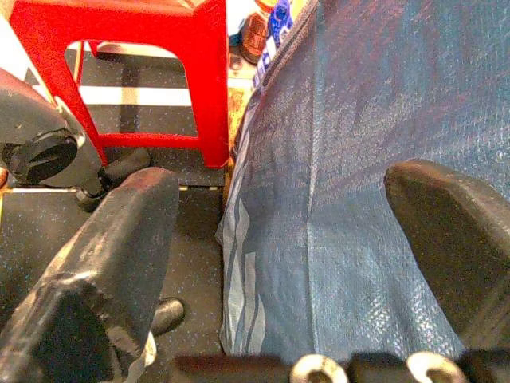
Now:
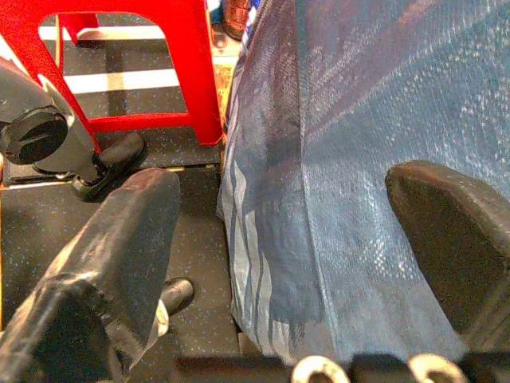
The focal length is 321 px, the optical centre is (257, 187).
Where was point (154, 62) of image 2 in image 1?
[170, 81]
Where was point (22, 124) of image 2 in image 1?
[34, 147]
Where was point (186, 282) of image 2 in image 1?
[178, 303]
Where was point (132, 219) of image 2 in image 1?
on the gripper
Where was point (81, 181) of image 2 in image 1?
[84, 192]
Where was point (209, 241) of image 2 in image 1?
[205, 264]
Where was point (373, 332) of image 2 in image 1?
out of view
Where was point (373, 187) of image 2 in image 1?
[376, 266]
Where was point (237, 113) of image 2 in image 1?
[246, 149]
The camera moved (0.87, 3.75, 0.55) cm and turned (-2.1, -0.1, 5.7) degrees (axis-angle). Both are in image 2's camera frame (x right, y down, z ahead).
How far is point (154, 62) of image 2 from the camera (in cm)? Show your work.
Match in image 1: (170, 81)
Lens distortion: small
Corrected for the turn = (170, 81) rotated by (2.1, 0.1, -5.7) degrees = (159, 77)
Parallax in y = 77 - 62 = 15 px
Pixels from centre = 77 - 187 = -110 px
Depth = (focal length · move down - pixels from centre · move ahead) / parallax = (321 · 3.75 - (-110) · 0.55) / 15 = (1203.75 - (-60.5)) / 15 = 1264.25 / 15 = 84.3 cm
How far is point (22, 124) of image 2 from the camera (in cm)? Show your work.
Match in image 1: (34, 147)
Lens distortion: small
Corrected for the turn = (34, 147) rotated by (2.1, 0.1, -5.7) degrees = (30, 158)
Parallax in y = 158 - 124 = 34 px
Pixels from centre = 158 - 187 = -29 px
Depth = (focal length · move down - pixels from centre · move ahead) / parallax = (321 · 3.75 - (-29) · 0.55) / 34 = (1203.75 - (-15.95)) / 34 = 1219.7 / 34 = 35.9 cm
